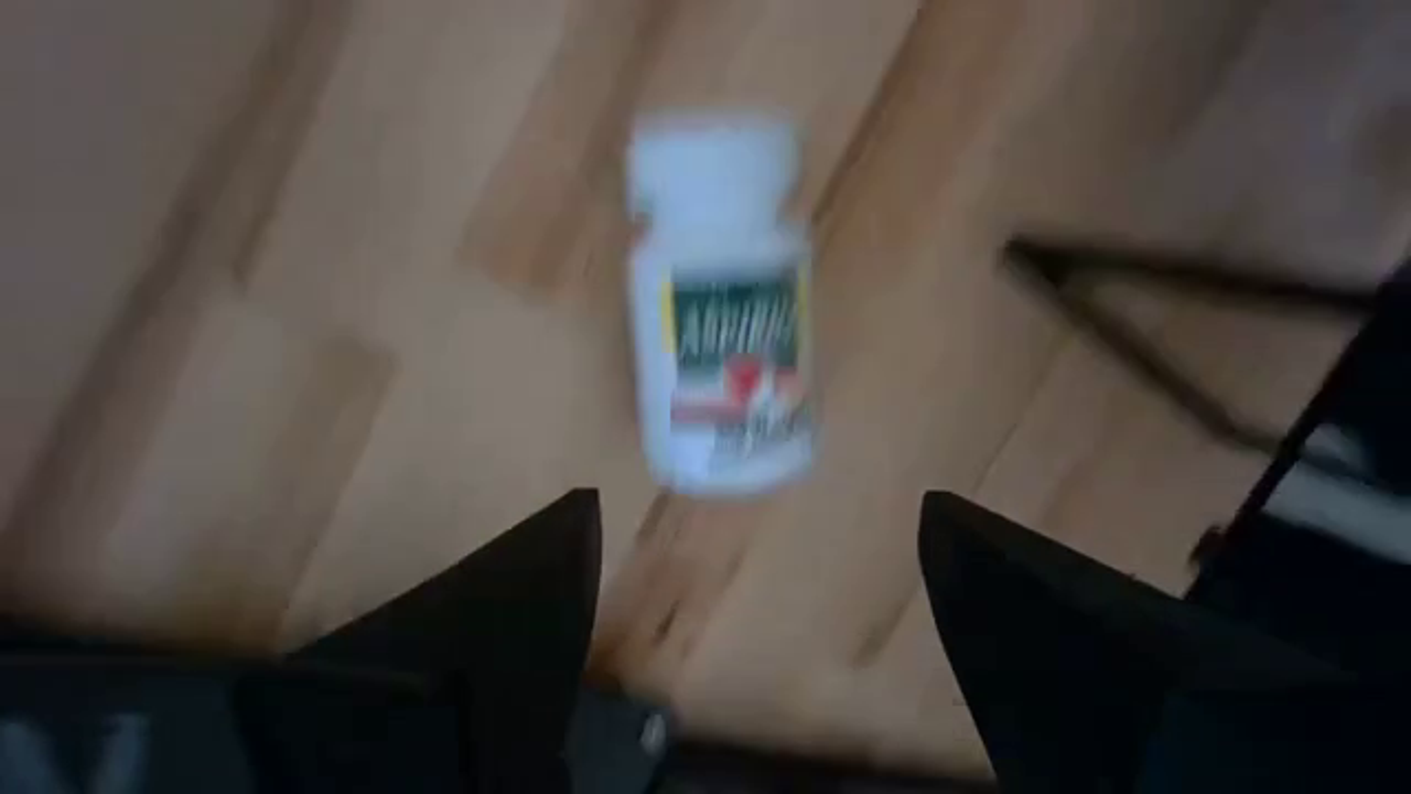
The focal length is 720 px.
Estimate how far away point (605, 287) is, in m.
0.215
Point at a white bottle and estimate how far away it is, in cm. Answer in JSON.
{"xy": [713, 164], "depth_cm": 18.8}
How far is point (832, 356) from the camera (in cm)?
25.6
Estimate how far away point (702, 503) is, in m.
0.258
